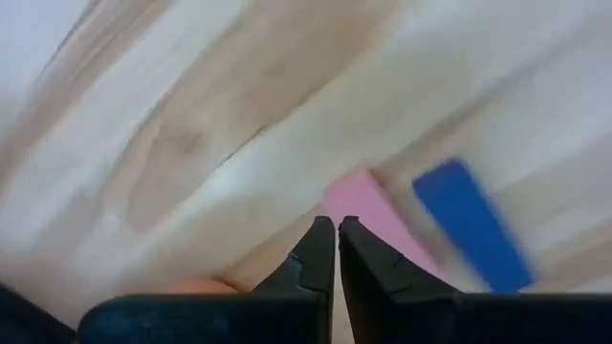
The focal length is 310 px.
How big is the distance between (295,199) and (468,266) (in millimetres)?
98

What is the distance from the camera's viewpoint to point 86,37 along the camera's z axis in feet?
0.422

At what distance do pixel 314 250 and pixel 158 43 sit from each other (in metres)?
0.109

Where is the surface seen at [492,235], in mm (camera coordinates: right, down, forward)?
(86, 28, 144)

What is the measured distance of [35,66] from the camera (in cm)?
13.6

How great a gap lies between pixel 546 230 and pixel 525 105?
67mm

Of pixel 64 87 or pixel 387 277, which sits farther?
pixel 64 87

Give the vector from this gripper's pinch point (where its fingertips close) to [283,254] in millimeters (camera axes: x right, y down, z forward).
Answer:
(-24, 25, 62)

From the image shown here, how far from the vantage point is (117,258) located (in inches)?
7.28

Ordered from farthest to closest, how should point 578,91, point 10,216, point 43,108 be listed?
1. point 10,216
2. point 43,108
3. point 578,91

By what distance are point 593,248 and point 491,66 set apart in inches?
4.38

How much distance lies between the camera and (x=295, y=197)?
0.507 feet

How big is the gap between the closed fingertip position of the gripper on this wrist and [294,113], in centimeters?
5.5

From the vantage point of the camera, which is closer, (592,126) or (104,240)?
(592,126)

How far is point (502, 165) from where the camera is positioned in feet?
0.452

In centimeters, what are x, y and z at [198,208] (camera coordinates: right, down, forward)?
(-5.8, 1.8, 16.3)

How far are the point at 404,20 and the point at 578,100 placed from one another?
0.256 feet

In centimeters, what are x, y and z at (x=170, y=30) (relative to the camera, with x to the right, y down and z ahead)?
(-5.6, -5.9, 12.5)

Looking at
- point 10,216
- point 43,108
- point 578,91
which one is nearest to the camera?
point 578,91

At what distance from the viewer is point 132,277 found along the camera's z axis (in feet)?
0.628

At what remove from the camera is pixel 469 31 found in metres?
0.116

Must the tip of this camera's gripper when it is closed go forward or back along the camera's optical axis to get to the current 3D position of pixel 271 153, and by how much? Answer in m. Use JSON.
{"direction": "forward", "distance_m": 0.036}

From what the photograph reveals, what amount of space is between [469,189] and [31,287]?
273 mm

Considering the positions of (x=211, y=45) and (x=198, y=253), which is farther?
(x=198, y=253)

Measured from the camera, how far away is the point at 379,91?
12.8 centimetres

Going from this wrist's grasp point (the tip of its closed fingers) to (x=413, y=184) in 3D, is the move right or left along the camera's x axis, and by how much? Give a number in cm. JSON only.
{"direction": "right", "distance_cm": 3.9}

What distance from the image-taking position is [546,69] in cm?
11.9
